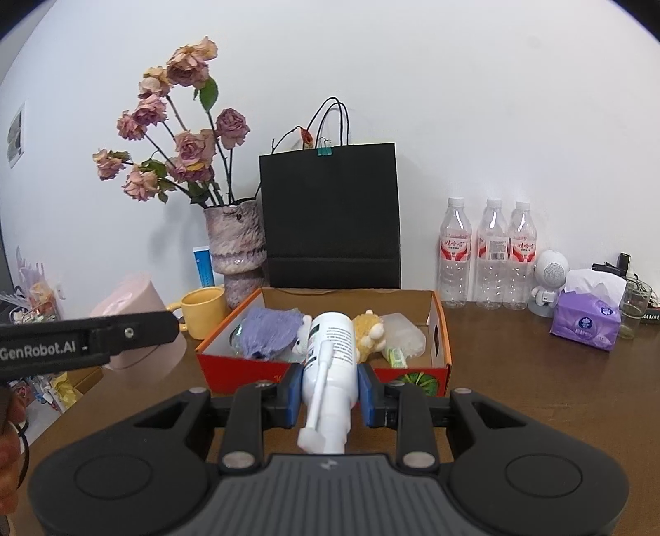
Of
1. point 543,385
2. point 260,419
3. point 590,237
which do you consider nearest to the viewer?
point 260,419

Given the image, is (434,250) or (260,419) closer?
(260,419)

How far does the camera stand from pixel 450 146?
52.8 cm

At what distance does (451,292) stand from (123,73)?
3.797 ft

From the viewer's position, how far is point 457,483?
0.046 metres

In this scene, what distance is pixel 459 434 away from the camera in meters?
0.073

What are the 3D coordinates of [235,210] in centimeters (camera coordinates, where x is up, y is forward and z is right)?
(17.6, 58.6, -19.2)

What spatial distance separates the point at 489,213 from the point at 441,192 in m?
0.108

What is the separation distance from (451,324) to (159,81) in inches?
28.80

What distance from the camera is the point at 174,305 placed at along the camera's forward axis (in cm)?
57.1

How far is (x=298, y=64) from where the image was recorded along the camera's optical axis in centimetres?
52.7

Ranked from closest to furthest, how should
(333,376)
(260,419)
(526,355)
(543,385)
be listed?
(260,419), (333,376), (543,385), (526,355)

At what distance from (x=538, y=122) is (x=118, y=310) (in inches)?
28.50

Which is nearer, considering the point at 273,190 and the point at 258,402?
the point at 258,402

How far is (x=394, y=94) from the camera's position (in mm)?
512

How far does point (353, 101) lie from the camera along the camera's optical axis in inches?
21.24

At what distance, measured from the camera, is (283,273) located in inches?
23.59

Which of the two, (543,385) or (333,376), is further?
(543,385)

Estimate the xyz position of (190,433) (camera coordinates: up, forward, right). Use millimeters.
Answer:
(-34, 65, -34)

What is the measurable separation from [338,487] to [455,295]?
1.991 feet

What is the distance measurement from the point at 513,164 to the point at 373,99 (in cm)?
31.7

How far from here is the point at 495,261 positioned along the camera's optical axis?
1.789 feet

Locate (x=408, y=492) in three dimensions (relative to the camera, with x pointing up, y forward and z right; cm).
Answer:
(-3.5, 4.6, 1.4)
